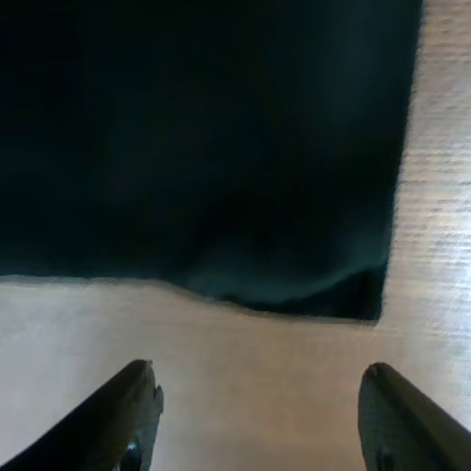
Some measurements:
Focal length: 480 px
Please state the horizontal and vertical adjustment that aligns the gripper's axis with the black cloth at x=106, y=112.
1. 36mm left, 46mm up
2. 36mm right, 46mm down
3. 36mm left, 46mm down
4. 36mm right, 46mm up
1
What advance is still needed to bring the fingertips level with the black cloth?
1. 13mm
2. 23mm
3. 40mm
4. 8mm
3
